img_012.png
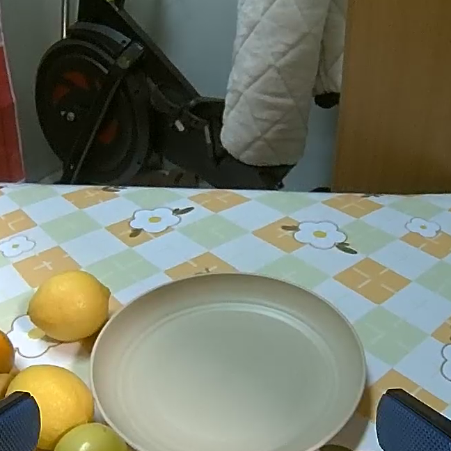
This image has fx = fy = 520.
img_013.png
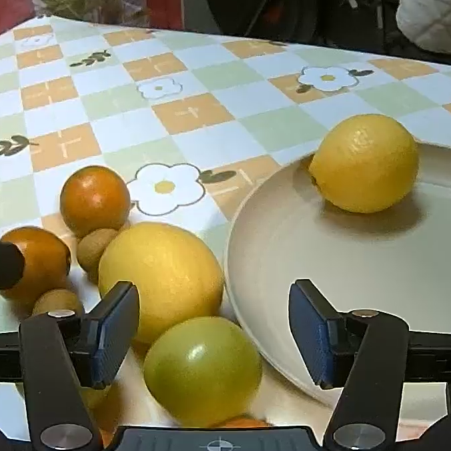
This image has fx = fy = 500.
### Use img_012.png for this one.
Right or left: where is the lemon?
Left

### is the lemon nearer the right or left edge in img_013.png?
Right

